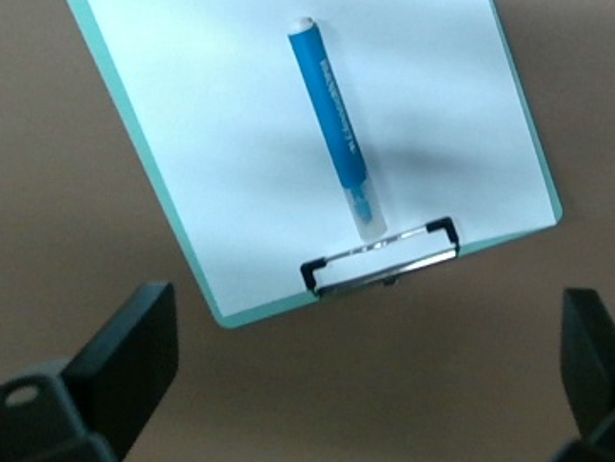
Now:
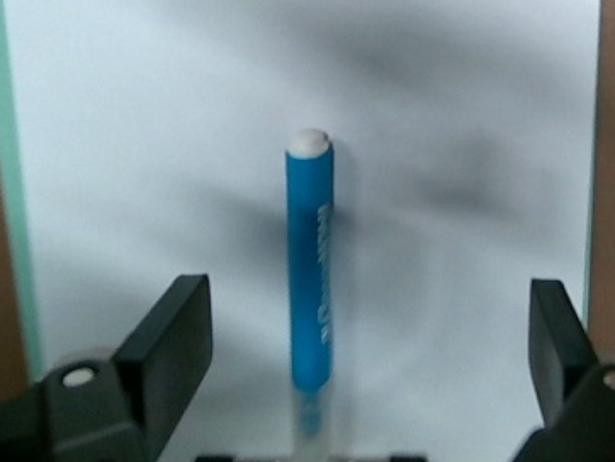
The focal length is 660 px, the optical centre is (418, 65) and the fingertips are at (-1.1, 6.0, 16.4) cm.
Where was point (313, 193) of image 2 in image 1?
[312, 53]
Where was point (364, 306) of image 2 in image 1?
[376, 129]
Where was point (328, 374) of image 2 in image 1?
[365, 174]
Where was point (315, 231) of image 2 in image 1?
[323, 77]
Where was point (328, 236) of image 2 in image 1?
[333, 81]
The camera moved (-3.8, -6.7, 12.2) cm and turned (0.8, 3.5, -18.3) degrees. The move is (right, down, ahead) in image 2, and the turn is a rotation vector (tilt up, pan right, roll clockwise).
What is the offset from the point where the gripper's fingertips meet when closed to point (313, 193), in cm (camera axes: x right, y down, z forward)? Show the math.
Match in image 1: (312, 53)
Lens distortion: small
With the camera's turn undone = (312, 53) rotated by (-0.8, -3.5, 18.3) degrees = (279, 23)
Shift in y = 23 - 193 = -170 px
Pixels from centre = 23 - 65 = -42 px
Depth = (focal length * move down - pixels from centre * move ahead) / shift = (660 * (-6.7) - (-42) * 12.2) / (-170) = (-4422 - (-512.4)) / (-170) = -3909.6 / (-170) = 23.0 cm
Right of the camera = (x - centre x) * depth / focal length = (313 - 418) * 23.0 / 660 = -3.7 cm
Down from the camera = (y - centre y) * depth / focal length = (193 - 65) * 23.0 / 660 = 4.5 cm
Offset = (right, down, depth) - fingertips = (-3.7, 4.5, 23.0) - (-1.1, 6.0, 16.4) = (-2.6, -1.5, 6.6) cm
If I closed now, would that point be between the fingertips? no
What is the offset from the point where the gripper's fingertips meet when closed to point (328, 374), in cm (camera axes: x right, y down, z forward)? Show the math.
Match in image 1: (365, 174)
Lens distortion: small
With the camera's turn undone = (365, 174) rotated by (-0.8, -3.5, 18.3) degrees = (291, 155)
Shift in y = 155 - 374 = -219 px
Pixels from centre = 155 - 65 = 90 px
Depth = (focal length * move down - pixels from centre * move ahead) / shift = (660 * (-6.7) - 90 * 12.2) / (-219) = (-4422 - 1098) / (-219) = -5520 / (-219) = 25.2 cm
Right of the camera = (x - centre x) * depth / focal length = (328 - 418) * 25.2 / 660 = -3.4 cm
Down from the camera = (y - centre y) * depth / focal length = (374 - 65) * 25.2 / 660 = 11.8 cm
Offset = (right, down, depth) - fingertips = (-3.4, 11.8, 25.2) - (-1.1, 6.0, 16.4) = (-2.3, 5.8, 8.8) cm
If I closed now, would that point be between the fingertips? no
